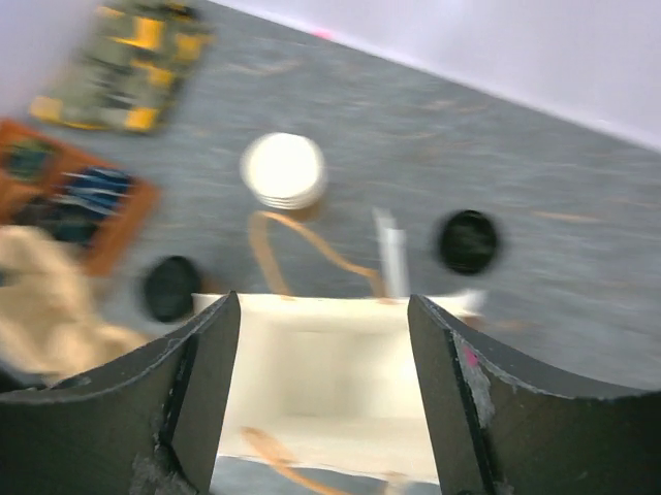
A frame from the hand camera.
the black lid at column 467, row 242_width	8 cm
